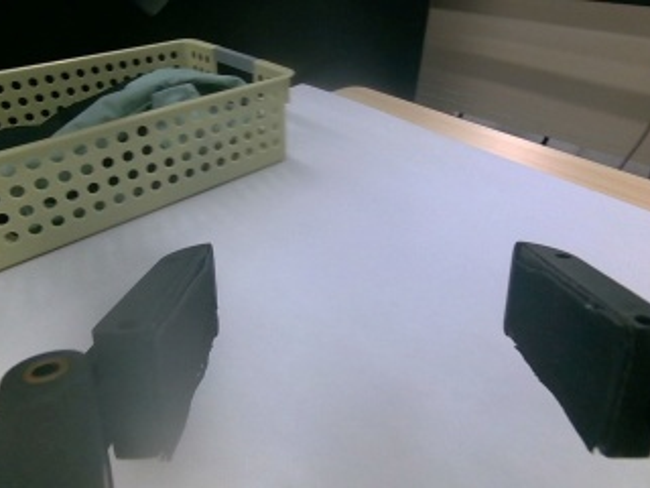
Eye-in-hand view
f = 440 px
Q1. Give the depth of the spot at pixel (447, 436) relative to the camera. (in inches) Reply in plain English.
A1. The camera is 8.1 inches from the spot at pixel (447, 436).

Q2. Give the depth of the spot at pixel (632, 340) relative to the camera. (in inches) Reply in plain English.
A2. The camera is 2.6 inches from the spot at pixel (632, 340).

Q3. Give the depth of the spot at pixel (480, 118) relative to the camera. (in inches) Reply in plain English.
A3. The camera is 62.6 inches from the spot at pixel (480, 118).

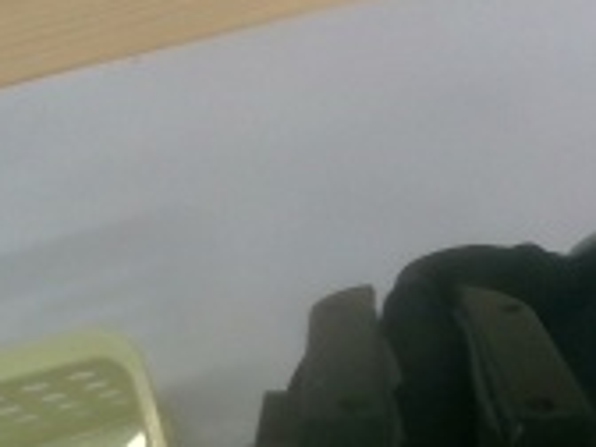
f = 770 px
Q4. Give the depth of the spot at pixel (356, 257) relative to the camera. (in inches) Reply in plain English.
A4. The camera is 13.1 inches from the spot at pixel (356, 257).

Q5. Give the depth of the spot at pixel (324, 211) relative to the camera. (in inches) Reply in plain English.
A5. The camera is 13.4 inches from the spot at pixel (324, 211).

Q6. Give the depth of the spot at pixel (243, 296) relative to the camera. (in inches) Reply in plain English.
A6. The camera is 12.9 inches from the spot at pixel (243, 296).

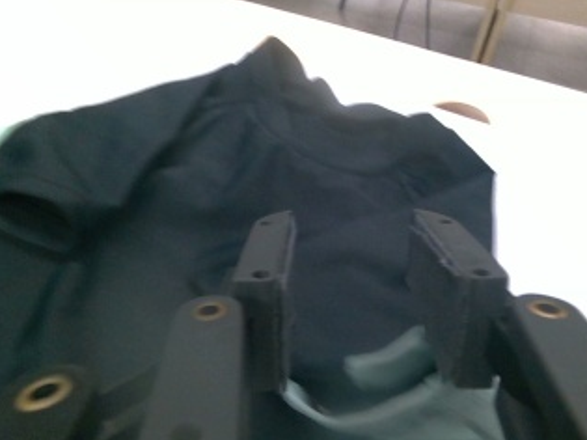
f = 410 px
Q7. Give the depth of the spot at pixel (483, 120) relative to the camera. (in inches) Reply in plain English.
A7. The camera is 11.7 inches from the spot at pixel (483, 120).

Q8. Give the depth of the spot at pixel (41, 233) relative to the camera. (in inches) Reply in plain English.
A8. The camera is 7.3 inches from the spot at pixel (41, 233).

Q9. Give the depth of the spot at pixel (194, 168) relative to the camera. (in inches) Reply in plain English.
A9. The camera is 9.1 inches from the spot at pixel (194, 168).

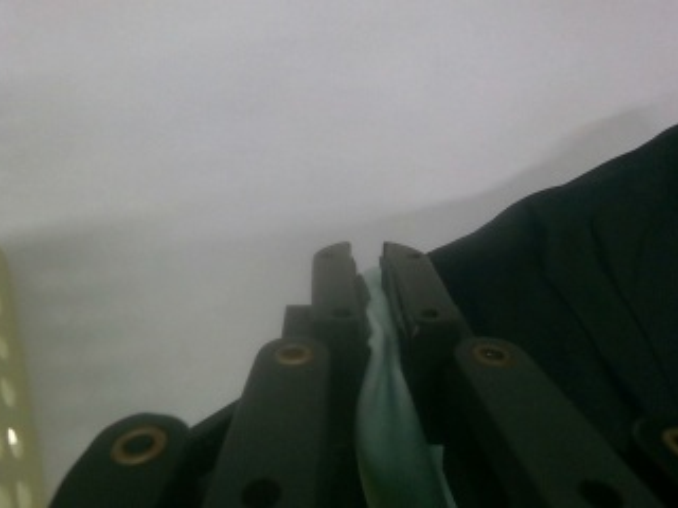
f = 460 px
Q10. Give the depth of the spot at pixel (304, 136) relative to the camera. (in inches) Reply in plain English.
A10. The camera is 8.7 inches from the spot at pixel (304, 136).

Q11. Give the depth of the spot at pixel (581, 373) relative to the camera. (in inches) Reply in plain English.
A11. The camera is 7.6 inches from the spot at pixel (581, 373).

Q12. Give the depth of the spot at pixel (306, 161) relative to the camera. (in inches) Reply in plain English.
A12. The camera is 8.5 inches from the spot at pixel (306, 161).

